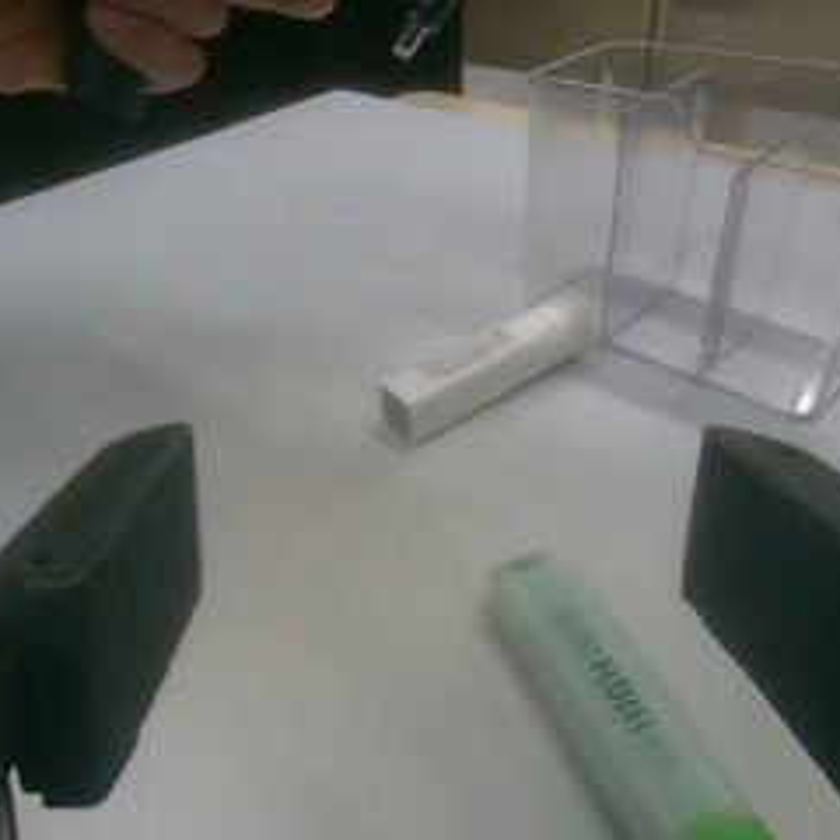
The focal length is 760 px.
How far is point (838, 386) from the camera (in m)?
0.266
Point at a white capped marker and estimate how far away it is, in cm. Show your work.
Location: (488, 365)
Endpoints: (485, 332), (517, 390)
Apparent size = sqrt((517 - 485)**2 + (390 - 332)**2) = 66 px
Physical size ~ 2.5 cm
Distance = focal length * physical size / apparent size = 760 * 2.5 / 66 = 28.8 cm
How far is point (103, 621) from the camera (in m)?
0.070
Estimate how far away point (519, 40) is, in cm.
173.5
